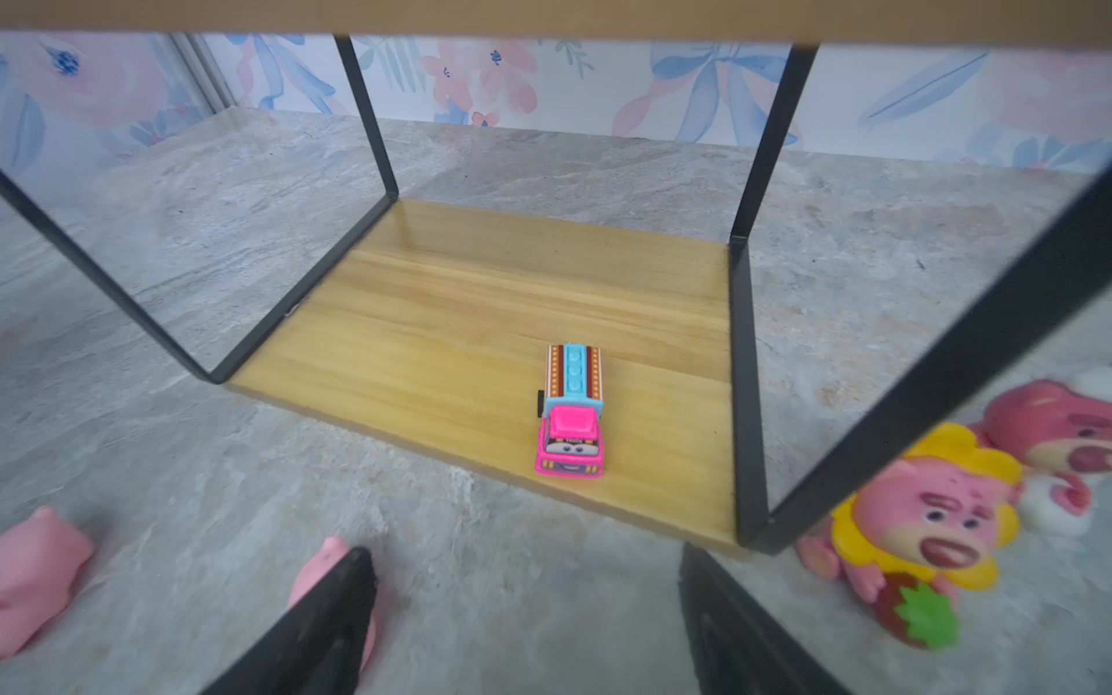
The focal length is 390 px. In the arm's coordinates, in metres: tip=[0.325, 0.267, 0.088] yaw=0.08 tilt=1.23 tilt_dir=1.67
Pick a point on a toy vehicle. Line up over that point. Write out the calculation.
Toy vehicle: at (569, 401)
Going straight down, the gripper lands at: (535, 633)
Gap right in the image ≈ 0.018 m
Gap up in the image ≈ 0.069 m
Image right, in the arm's axes = (cos(yaw), sin(yaw)) = (cos(0.08), sin(0.08)) = (0.997, 0.080)
Image up, in the arm's axes = (-sin(yaw), cos(yaw)) = (-0.080, 0.997)
Move = gap right × image right + gap up × image up = 0.018 × (0.997, 0.080) + 0.069 × (-0.080, 0.997) = (0.012, 0.070) m
Target = tip + move = (0.325, 0.267) + (0.012, 0.070) = (0.337, 0.337) m
Length of the move = √(0.012² + 0.070²) = 0.071 m
Lined up before the move (within 0.02 m)? 0.071 ≥ 0.02, so no
